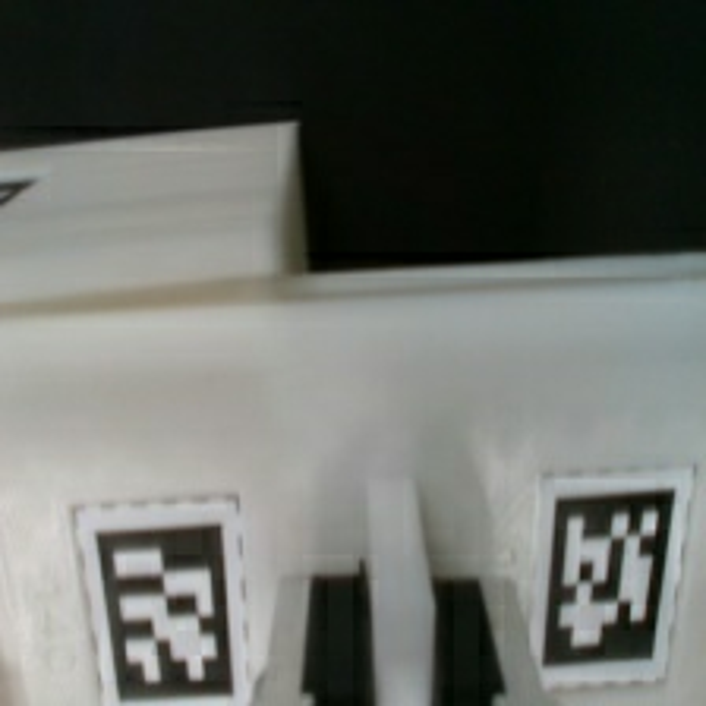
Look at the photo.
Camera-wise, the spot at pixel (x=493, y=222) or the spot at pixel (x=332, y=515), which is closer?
Of the spot at pixel (x=332, y=515) and the spot at pixel (x=493, y=222), the one nearer the lens is the spot at pixel (x=332, y=515).
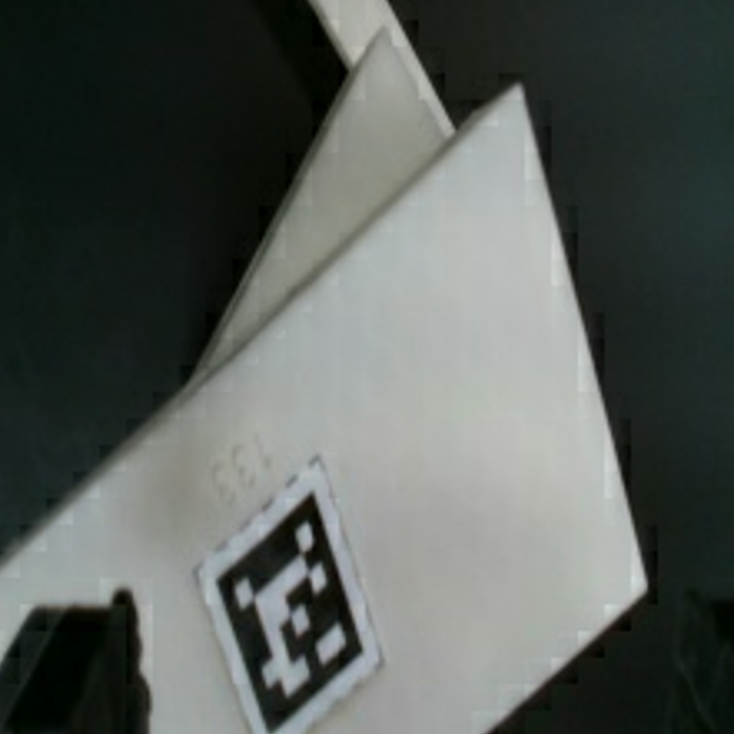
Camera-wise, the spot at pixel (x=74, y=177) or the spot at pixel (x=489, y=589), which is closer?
Of the spot at pixel (x=489, y=589) and the spot at pixel (x=74, y=177), the one nearer the lens is the spot at pixel (x=489, y=589).
